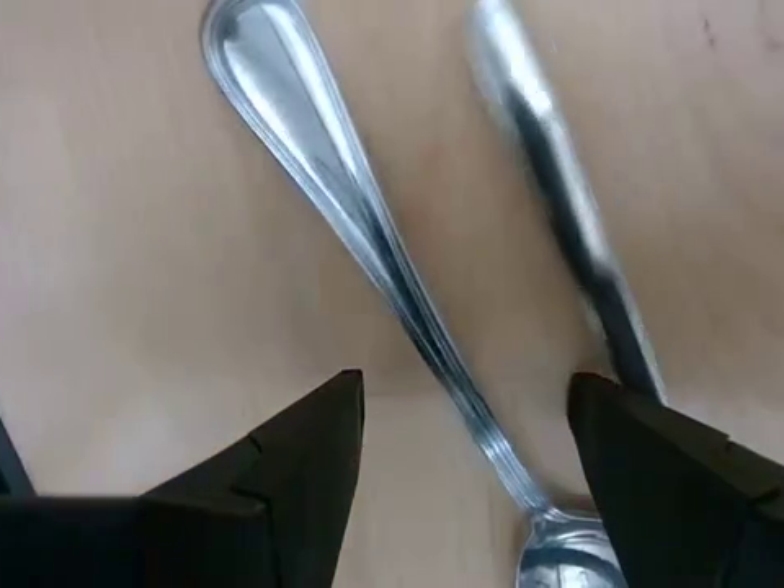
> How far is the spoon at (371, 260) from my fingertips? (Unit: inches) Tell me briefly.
Looks like 1.3 inches.
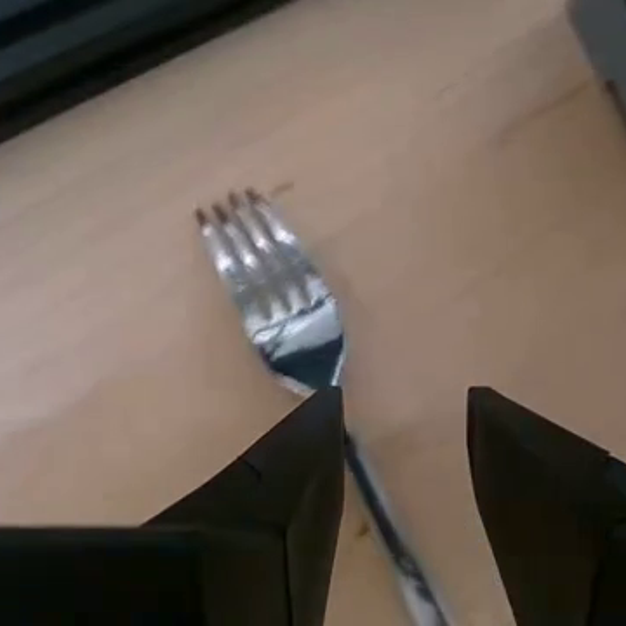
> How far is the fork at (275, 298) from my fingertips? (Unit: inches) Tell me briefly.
Looks like 1.8 inches.
